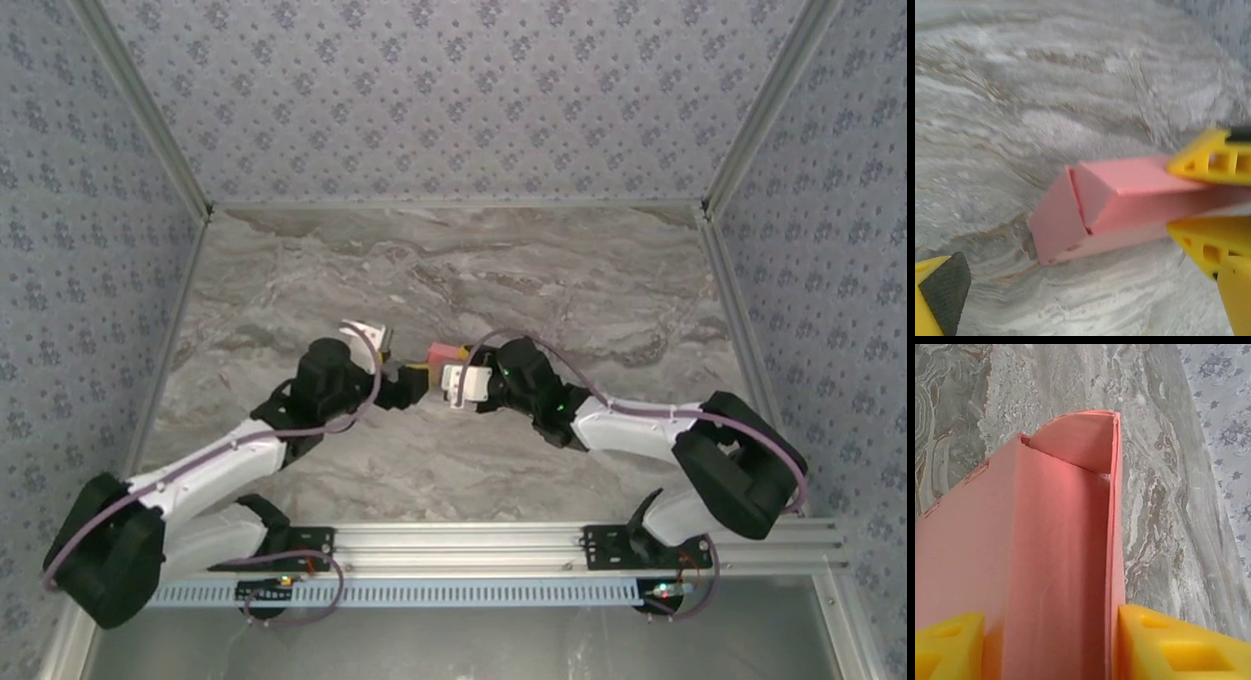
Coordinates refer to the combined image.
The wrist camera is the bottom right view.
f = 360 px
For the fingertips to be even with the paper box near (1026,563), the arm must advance 0.008 m.
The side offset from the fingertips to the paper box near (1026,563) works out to 0.006 m left.
